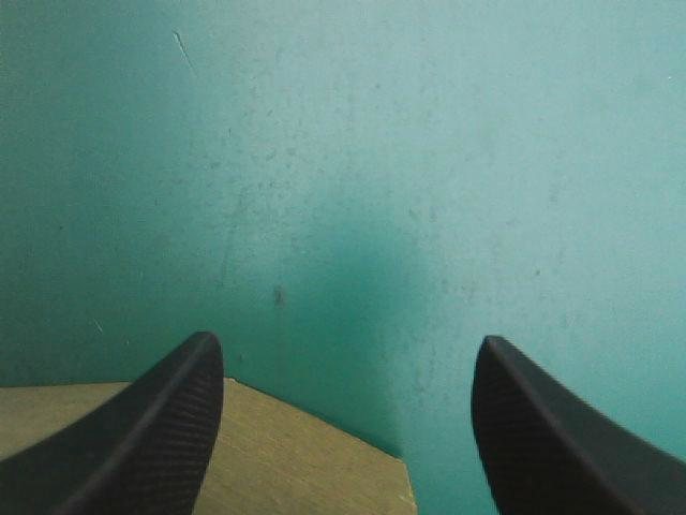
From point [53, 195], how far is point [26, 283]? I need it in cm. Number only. 4.8
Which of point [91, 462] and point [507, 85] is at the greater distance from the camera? point [507, 85]
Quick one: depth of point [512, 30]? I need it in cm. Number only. 26.7
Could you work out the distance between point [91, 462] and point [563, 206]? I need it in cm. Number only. 24.8
